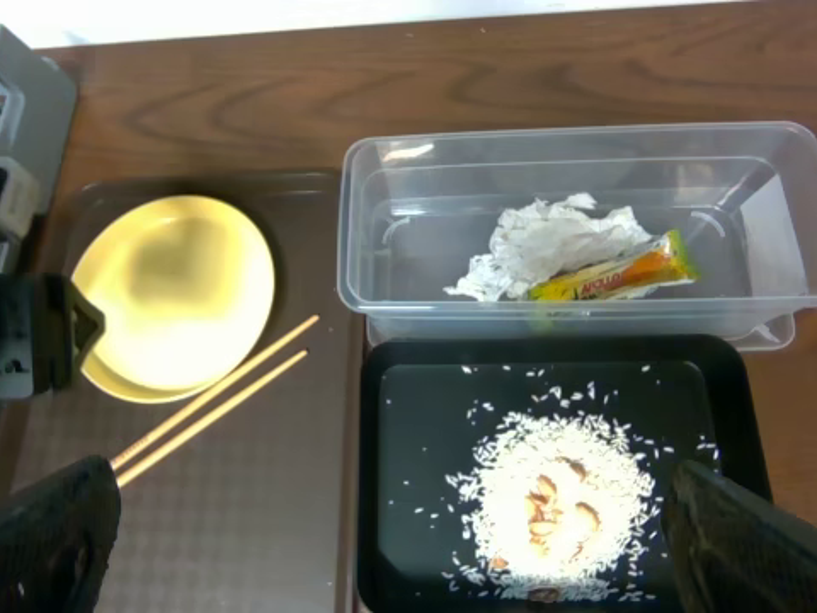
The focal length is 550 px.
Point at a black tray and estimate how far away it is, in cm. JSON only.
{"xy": [407, 409], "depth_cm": 43.0}
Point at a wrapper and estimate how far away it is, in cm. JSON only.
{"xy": [610, 269], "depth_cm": 42.8}
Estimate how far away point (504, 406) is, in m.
0.423
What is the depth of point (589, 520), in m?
0.386
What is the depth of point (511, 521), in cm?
39.2
